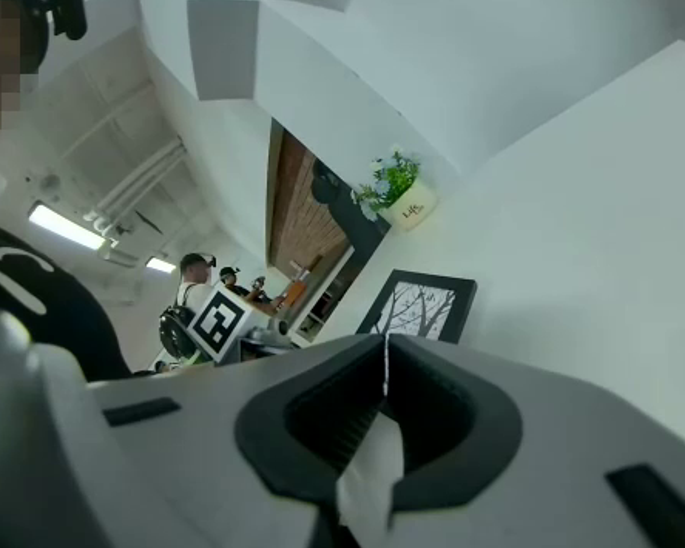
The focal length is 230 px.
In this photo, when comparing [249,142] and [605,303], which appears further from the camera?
[249,142]

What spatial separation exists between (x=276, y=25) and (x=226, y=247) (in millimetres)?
4771

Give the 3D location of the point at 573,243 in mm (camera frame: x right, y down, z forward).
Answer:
(188, -16, 134)

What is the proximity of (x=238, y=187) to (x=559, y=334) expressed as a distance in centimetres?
226.2

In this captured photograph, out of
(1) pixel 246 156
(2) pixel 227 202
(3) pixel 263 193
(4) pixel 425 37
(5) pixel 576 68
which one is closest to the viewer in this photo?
(5) pixel 576 68

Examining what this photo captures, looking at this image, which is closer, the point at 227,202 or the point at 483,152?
the point at 483,152

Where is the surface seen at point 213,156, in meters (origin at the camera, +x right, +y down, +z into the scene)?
(-1.138, -0.929, 1.757)

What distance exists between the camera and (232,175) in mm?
1798

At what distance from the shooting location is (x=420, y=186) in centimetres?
47.9

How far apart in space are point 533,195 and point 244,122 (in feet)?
4.27

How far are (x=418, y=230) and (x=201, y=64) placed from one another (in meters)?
0.84

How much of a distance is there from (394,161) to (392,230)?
25.7 centimetres

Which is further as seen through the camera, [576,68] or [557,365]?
[576,68]

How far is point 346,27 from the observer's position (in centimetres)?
41.7

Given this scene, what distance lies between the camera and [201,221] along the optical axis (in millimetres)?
4251

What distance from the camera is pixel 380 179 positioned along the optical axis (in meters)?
0.51

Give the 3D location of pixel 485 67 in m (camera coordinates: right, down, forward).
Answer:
(0.315, -0.475, 0.336)

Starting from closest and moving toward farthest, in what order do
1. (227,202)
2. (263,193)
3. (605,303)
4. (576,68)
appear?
(605,303)
(576,68)
(263,193)
(227,202)

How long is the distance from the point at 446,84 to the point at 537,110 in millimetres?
245

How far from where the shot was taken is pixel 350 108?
1.667 feet

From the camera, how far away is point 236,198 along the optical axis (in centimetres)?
225.7

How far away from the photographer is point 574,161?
0.539 ft

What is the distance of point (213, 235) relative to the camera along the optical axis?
460.5cm
